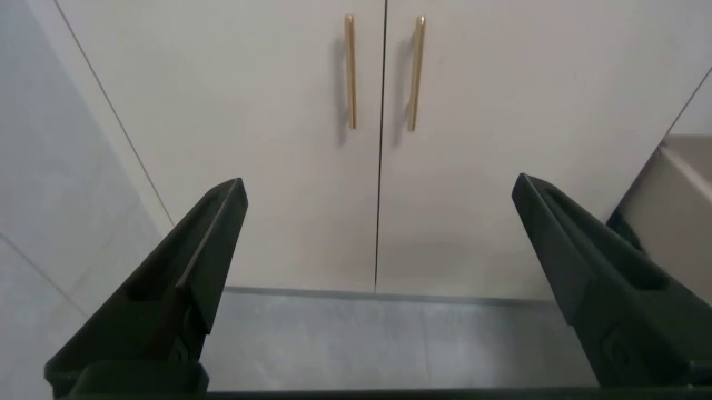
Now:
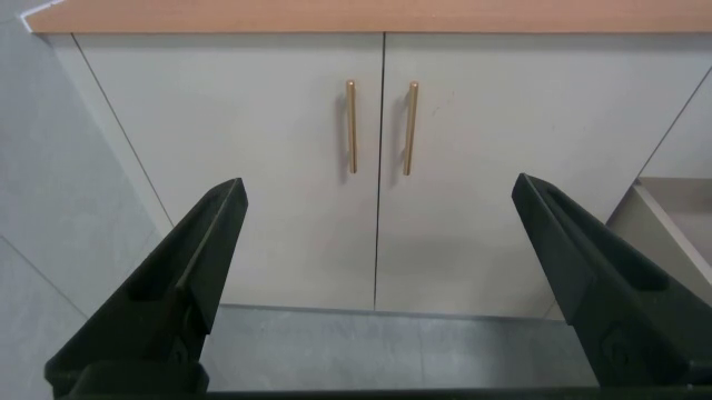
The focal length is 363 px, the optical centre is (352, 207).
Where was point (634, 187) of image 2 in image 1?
[661, 148]
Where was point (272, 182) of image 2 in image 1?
[264, 144]
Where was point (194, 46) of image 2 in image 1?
out of view
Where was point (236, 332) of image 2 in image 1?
[229, 318]
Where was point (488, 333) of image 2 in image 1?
[496, 319]
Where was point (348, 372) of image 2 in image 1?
[348, 359]
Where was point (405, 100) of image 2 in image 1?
[410, 41]
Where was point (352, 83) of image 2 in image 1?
[350, 20]
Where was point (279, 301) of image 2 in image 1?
[274, 283]
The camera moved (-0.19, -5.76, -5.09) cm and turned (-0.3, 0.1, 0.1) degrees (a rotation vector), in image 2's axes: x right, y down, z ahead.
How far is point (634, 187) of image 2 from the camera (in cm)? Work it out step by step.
In image 1: (661, 148)
Lens distortion: too large to triangulate
Estimated depth ≈ 56.7 cm
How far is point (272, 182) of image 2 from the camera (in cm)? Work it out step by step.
In image 1: (264, 144)
Lens distortion: small
Corrected for the turn = (264, 144) rotated by (0.3, -0.1, -0.1) degrees = (263, 142)
Disparity in y = 142 − 182 = -40 px
Pixels from centre = 142 − 207 = -65 px
Depth = (focal length × move down − pixels from centre × move ahead) / disparity = (363 × (-5.76) − (-65) × (-5.09)) / (-40) = (-2090.88 − 330.85) / (-40) = -2421.73 / (-40) = 60.5 cm
